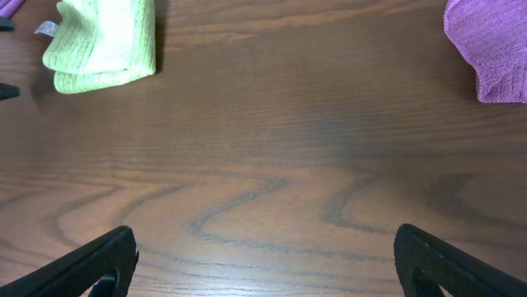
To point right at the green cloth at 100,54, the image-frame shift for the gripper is up.
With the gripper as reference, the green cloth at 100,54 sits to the left.
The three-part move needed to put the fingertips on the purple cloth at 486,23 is 8 in right, 3 in up and 8 in forward.
